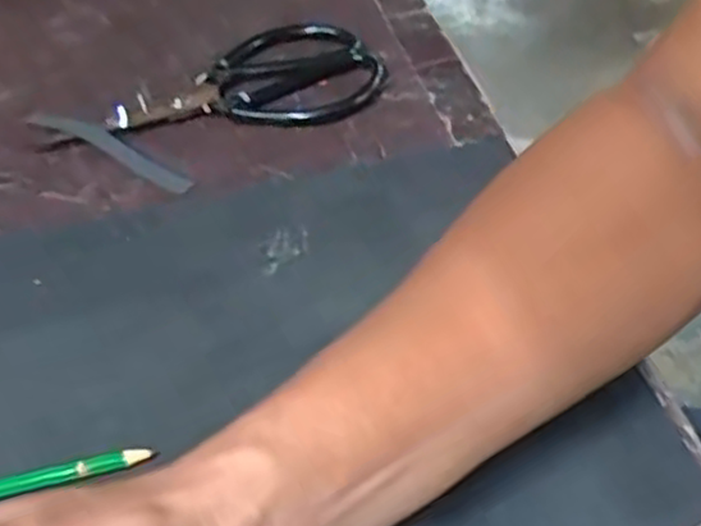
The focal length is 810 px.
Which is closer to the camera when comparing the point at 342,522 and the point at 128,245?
the point at 342,522

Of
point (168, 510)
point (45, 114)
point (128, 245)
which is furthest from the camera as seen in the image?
point (45, 114)

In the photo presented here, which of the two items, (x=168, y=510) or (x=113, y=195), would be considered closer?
(x=168, y=510)

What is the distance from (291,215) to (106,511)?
0.818ft

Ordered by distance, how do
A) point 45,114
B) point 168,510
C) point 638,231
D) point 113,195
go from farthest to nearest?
1. point 45,114
2. point 113,195
3. point 638,231
4. point 168,510

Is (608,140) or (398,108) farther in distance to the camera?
(398,108)

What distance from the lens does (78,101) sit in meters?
0.569

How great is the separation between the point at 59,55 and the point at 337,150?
0.232m

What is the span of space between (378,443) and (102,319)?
0.201m

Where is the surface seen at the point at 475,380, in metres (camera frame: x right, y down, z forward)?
(0.042, 0.040, 0.274)

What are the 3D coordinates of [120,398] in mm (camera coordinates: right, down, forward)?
(-106, 63, 377)

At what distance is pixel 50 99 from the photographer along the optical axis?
0.565 m

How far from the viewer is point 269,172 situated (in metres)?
0.476

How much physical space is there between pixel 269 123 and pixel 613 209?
0.270 metres

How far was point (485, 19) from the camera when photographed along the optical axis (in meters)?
2.214

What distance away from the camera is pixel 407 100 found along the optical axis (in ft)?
1.704

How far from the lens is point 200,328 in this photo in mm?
393

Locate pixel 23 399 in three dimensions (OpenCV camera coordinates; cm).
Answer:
(-15.1, 6.4, 38.1)

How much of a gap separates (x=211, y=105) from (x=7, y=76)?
164 mm

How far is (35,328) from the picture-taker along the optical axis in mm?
408

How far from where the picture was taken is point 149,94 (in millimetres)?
572

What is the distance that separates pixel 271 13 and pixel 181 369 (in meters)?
0.398

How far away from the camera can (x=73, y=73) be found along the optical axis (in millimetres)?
573
